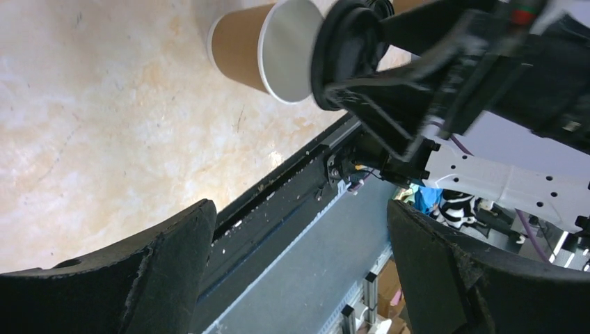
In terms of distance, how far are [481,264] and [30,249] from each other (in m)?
0.302

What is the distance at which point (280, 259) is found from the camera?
0.500m

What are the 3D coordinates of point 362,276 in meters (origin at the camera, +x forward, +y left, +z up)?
(0.847, -0.175, -0.309)

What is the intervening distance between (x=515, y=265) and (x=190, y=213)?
0.108 meters

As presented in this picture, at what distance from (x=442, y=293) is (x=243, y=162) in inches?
12.27

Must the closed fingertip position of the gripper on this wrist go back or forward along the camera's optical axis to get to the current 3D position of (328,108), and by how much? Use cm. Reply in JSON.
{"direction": "forward", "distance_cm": 9.6}

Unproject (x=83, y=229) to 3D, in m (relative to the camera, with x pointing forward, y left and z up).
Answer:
(0.256, 0.186, -0.053)

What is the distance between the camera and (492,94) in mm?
161

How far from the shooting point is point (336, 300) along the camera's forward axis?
0.751m

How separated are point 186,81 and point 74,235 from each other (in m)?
0.166

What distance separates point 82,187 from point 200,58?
0.154 meters

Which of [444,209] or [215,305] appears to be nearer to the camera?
[215,305]

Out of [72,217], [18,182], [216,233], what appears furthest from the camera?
[216,233]

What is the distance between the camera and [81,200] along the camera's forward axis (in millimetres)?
248

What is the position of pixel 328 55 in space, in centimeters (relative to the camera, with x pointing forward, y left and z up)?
(21.8, -2.1, 8.1)

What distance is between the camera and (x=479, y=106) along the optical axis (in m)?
0.171

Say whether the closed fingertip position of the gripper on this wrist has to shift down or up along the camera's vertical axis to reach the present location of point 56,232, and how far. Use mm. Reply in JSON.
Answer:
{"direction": "down", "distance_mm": 33}

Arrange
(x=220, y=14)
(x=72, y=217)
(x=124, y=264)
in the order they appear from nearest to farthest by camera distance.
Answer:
(x=124, y=264) → (x=72, y=217) → (x=220, y=14)

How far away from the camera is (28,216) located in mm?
223

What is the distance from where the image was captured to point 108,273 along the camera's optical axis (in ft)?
0.220

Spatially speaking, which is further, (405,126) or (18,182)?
(18,182)

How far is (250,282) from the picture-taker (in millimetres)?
453

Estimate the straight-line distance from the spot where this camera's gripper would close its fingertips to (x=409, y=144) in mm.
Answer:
90

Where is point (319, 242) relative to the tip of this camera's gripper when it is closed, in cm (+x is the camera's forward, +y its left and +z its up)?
(43.9, -3.8, -12.8)

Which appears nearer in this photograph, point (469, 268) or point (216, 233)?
point (469, 268)

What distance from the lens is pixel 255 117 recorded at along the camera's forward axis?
37.0 cm

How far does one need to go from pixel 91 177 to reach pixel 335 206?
16.83 inches
